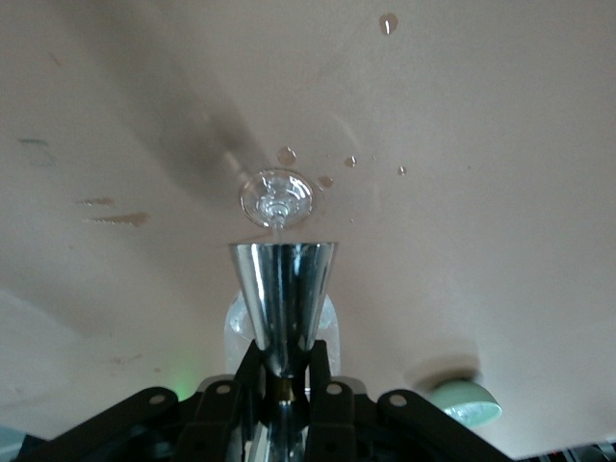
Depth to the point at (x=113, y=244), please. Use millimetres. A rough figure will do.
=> approx. 376 mm
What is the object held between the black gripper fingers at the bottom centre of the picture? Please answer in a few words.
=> A shiny metal jigger.
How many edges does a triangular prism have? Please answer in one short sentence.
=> A triangular prism has nine edges.
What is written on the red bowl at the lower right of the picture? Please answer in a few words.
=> The bowl is pale green, not red.
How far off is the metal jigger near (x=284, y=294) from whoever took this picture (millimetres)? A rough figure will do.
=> approx. 130 mm
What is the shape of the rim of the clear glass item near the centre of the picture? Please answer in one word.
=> Round
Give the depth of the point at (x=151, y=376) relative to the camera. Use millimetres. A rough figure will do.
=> approx. 572 mm
